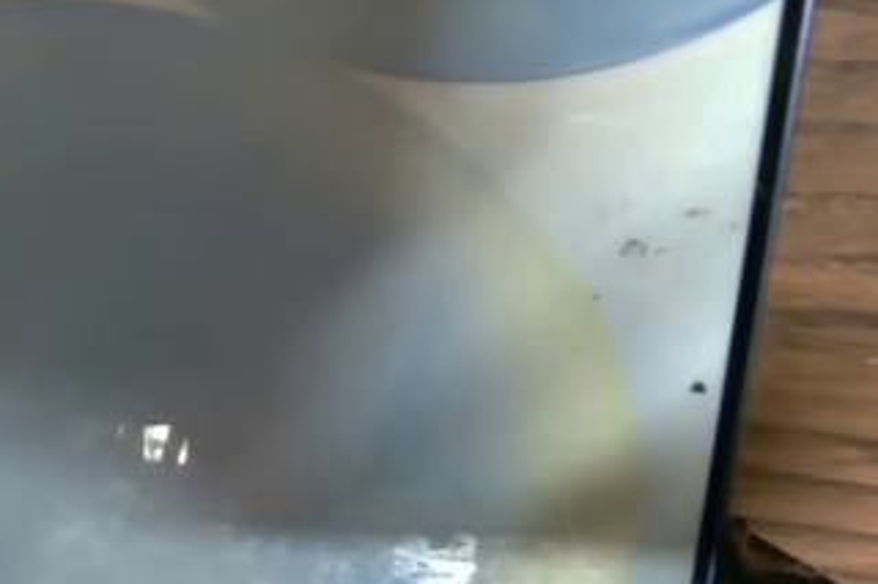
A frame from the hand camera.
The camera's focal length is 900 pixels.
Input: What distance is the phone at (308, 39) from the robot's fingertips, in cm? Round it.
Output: 6 cm
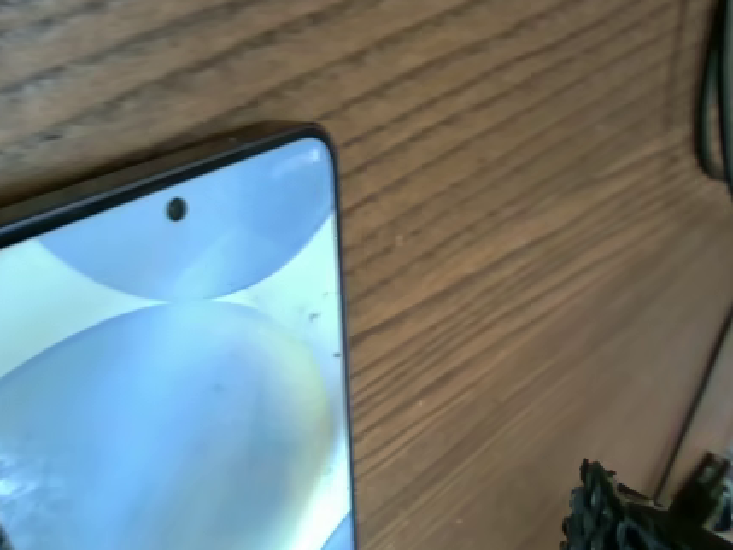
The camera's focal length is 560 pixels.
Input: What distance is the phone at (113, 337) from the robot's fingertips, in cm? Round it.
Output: 4 cm
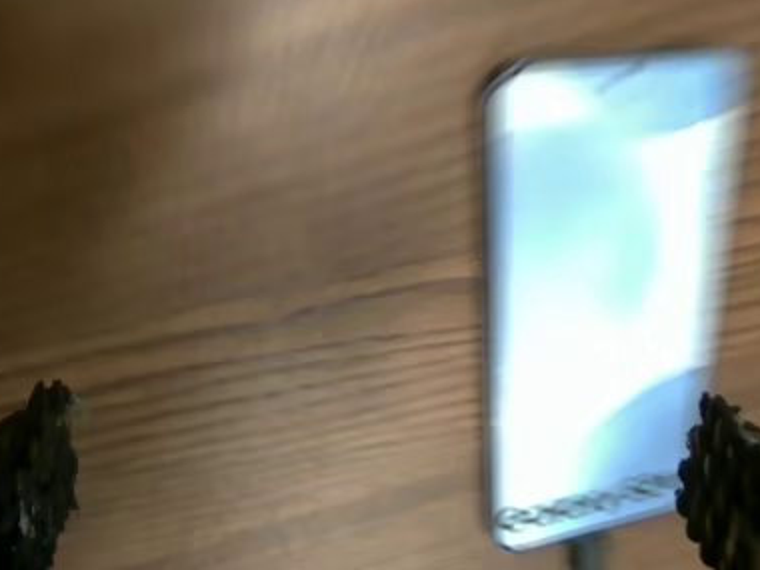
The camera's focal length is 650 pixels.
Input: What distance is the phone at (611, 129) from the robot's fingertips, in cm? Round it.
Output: 12 cm
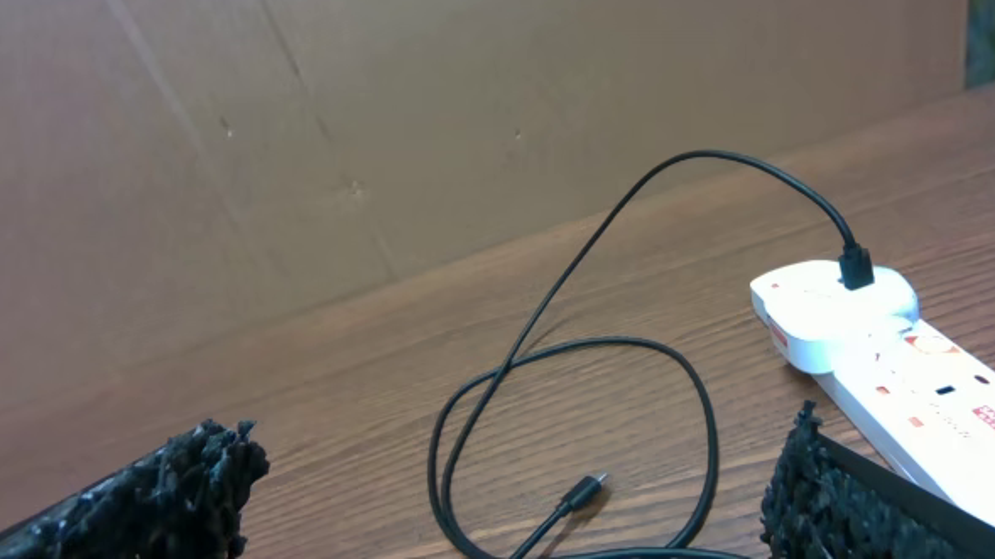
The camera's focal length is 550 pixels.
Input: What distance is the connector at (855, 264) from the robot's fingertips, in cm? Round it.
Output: 26 cm
